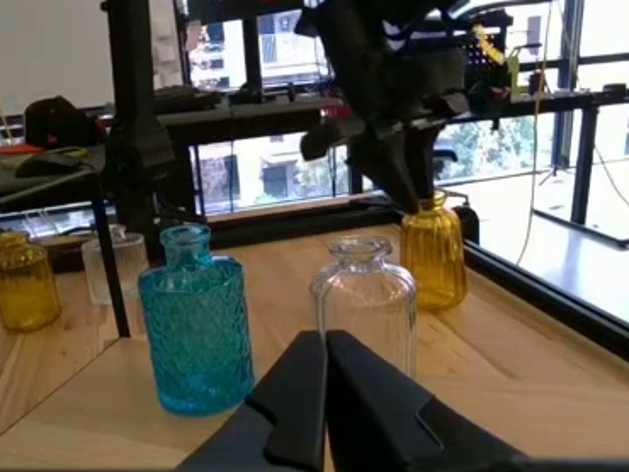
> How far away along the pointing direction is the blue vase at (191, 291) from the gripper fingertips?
0.196m
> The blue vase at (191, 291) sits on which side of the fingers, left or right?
Left
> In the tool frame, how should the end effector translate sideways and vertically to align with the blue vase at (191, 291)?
Left 0.058m; down 0.073m
